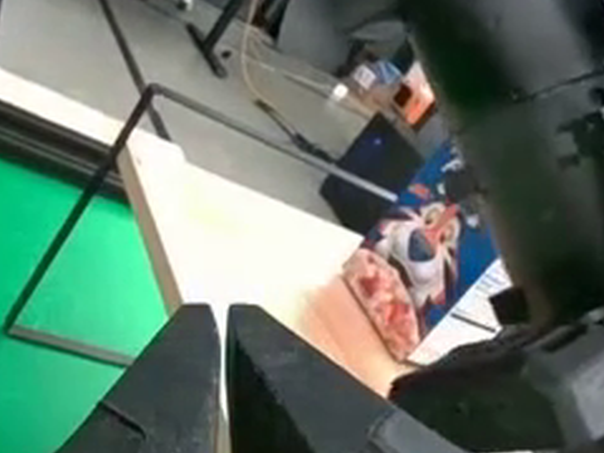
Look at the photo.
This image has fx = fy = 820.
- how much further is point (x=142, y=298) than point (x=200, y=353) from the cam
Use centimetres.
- Point (x=142, y=298) is more remote from the camera than point (x=200, y=353) by 51.4 cm.
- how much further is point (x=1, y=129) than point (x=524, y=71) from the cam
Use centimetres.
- Point (x=1, y=129) is more remote from the camera than point (x=524, y=71) by 39.3 cm.
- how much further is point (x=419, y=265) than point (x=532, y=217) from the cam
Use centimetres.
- Point (x=419, y=265) is more remote from the camera than point (x=532, y=217) by 16.2 cm.
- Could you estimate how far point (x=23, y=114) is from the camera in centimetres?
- The depth of point (x=23, y=114) is 68.3 cm.
